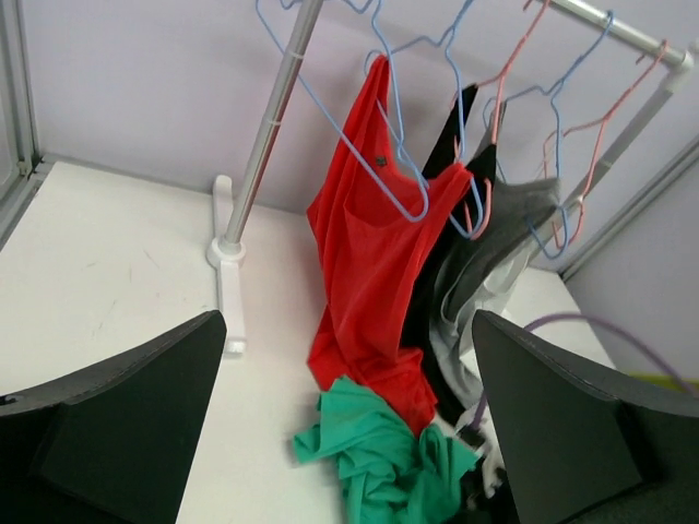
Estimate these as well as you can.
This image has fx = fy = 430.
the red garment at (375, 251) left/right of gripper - right
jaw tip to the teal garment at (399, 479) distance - 43 cm
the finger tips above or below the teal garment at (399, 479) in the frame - above
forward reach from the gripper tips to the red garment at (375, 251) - 28 cm
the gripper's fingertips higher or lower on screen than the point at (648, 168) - lower
